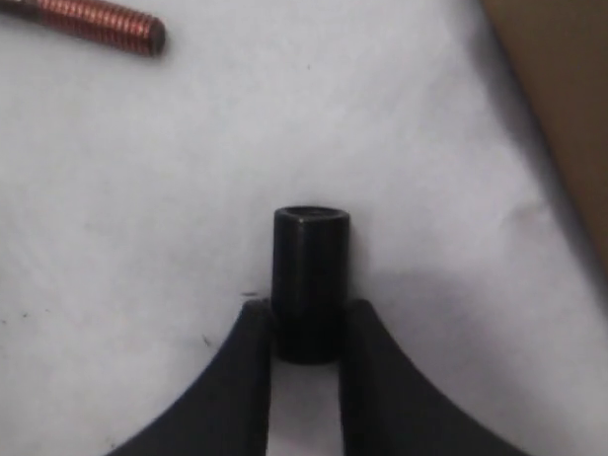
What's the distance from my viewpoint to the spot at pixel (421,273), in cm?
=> 12.4 centimeters or so.
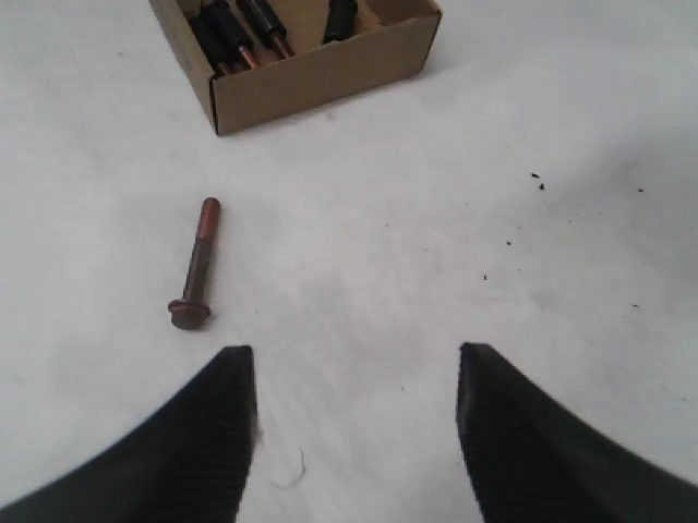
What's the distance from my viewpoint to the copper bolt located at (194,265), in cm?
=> 28.2 centimeters or so.
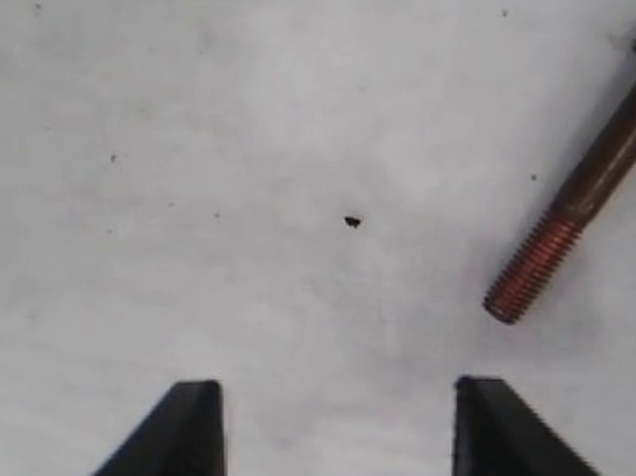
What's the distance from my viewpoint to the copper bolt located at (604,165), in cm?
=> 18.8 centimeters or so.
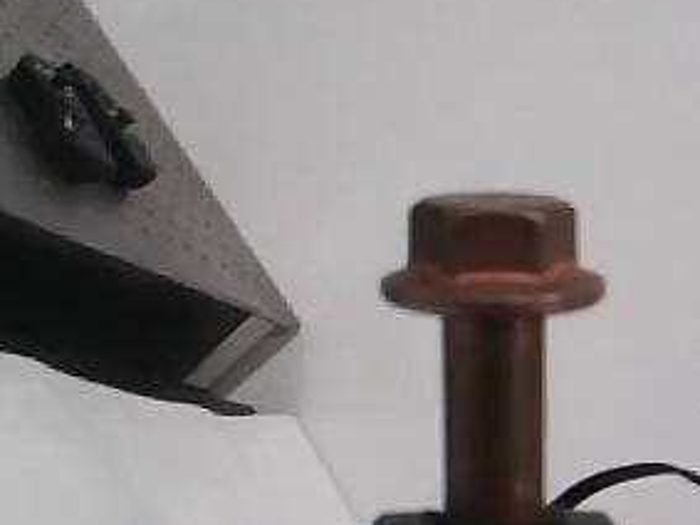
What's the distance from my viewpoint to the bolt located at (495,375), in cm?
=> 10.4 centimeters or so.
